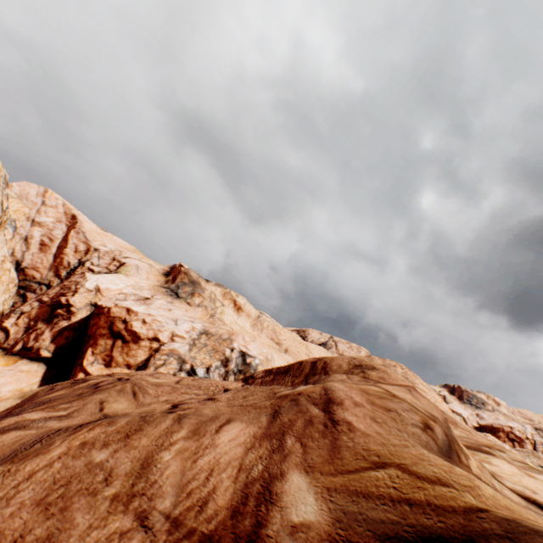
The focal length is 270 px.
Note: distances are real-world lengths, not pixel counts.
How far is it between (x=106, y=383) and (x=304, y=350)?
3628cm

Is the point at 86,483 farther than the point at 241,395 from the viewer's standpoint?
No

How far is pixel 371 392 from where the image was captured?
8.22 m

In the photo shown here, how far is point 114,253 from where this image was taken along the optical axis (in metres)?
36.7

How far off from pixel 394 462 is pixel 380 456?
0.85ft

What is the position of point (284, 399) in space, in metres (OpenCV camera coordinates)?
(0.37, 3.62, 7.69)

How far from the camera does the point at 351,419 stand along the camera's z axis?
6.25 m

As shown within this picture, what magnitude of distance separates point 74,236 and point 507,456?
4412 centimetres

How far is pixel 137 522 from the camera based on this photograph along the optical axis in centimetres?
415

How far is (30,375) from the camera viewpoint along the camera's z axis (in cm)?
2284

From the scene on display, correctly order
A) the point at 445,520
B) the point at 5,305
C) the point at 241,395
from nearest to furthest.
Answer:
1. the point at 445,520
2. the point at 241,395
3. the point at 5,305

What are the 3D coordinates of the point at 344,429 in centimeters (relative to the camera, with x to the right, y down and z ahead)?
(159, 344, 589)

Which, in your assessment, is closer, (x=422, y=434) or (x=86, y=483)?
(x=86, y=483)

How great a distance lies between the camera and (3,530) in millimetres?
3779

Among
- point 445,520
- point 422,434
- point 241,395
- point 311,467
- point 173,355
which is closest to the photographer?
point 445,520

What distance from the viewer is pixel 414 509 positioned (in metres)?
4.16

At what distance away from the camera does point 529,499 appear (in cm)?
685

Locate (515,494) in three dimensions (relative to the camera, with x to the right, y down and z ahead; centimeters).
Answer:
(618, 564, 688)

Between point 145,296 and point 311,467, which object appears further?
point 145,296

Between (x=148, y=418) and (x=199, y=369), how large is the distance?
19.1 m

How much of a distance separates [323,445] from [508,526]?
288 cm

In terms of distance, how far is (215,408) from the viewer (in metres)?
7.30

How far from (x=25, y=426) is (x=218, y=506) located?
490 cm
